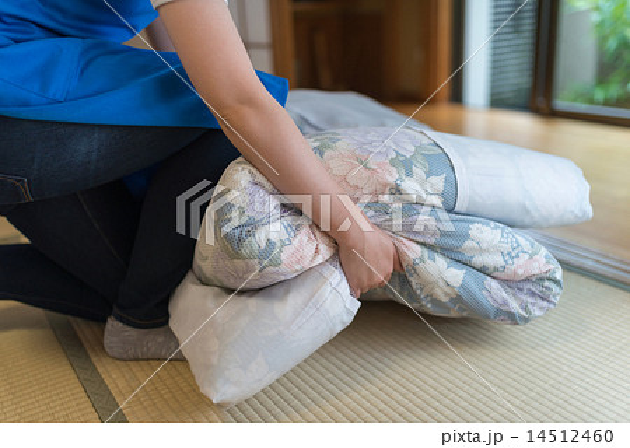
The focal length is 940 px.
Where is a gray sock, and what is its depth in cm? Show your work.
Pixel: (140, 342)
Edge pixels: (104, 338), (178, 347)
Size in pixels = sqrt((178 - 104)^2 + (347 - 338)^2) = 75 px
Real size ≈ 16.0 cm
Distance from the camera = focal length * real size / size in pixels = 940 * 16.0 / 75 = 200.5 cm
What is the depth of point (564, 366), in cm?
190.6
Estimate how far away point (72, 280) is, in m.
2.114
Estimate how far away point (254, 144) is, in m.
1.758
